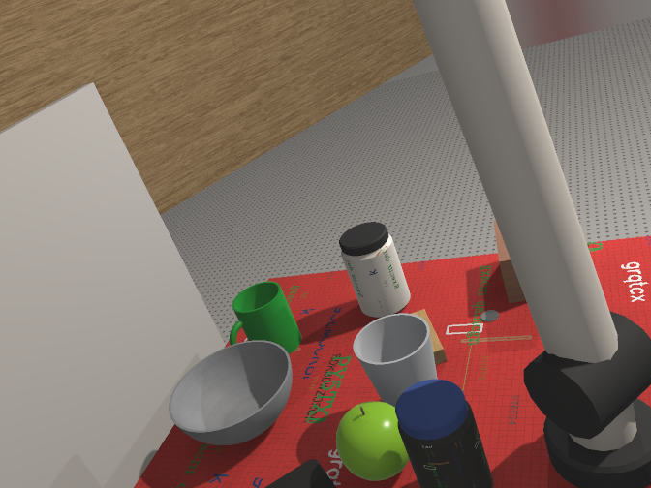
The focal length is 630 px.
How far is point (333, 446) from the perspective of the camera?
0.714 m

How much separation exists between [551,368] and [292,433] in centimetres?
34.7

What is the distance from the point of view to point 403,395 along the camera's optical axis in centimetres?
57.8

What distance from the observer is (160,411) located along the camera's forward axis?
106.8 cm

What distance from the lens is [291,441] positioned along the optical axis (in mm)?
744

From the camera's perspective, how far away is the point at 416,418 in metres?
0.548

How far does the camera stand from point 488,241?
8.457ft

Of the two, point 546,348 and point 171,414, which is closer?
point 546,348

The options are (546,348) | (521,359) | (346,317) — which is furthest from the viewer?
(346,317)

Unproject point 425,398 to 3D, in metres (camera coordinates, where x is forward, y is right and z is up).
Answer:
(0.565, 0.089, -0.138)

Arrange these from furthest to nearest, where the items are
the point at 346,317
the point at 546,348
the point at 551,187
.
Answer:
the point at 346,317 → the point at 546,348 → the point at 551,187

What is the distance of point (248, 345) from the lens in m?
0.843

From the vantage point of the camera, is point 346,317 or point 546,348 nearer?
point 546,348

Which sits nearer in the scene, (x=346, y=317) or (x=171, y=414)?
(x=171, y=414)

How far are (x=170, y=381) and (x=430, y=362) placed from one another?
58.8 cm

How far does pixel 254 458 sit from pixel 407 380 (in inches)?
8.55

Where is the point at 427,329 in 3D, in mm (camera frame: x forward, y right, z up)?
(672, 108, -91)

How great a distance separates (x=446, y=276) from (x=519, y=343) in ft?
0.646

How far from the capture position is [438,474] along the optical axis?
55.6 cm

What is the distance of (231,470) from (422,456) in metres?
0.280

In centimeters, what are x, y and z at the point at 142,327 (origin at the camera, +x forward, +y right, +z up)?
(105.4, -30.8, -14.1)

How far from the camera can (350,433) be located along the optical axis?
628mm

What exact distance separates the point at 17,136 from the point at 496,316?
699 mm
